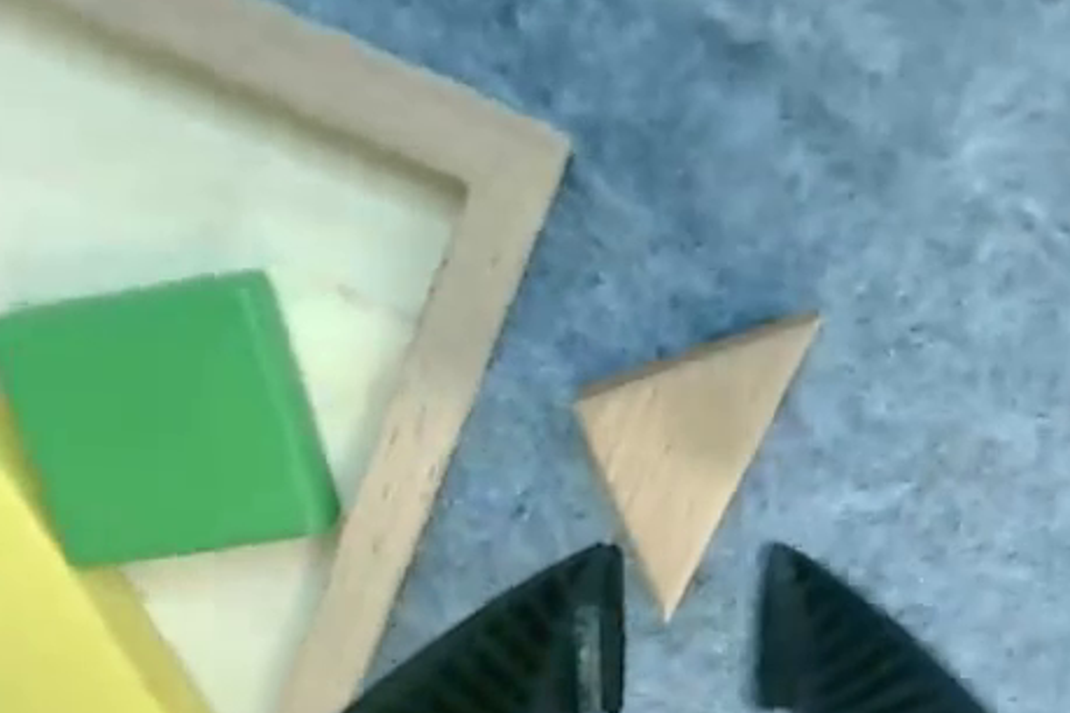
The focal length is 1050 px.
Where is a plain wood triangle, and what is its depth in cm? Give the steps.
Pixel: (691, 434)
Opposite edges: (588, 389), (746, 469)
Span in the image = sqrt((746 - 588)^2 + (469 - 389)^2) = 177 px
Actual span ≈ 2.4 cm
Depth = focal length * actual span / span in the image = 1050 * 2.4 / 177 = 14.2 cm
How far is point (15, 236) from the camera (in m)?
0.134
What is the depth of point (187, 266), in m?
0.136
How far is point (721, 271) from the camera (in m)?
0.137
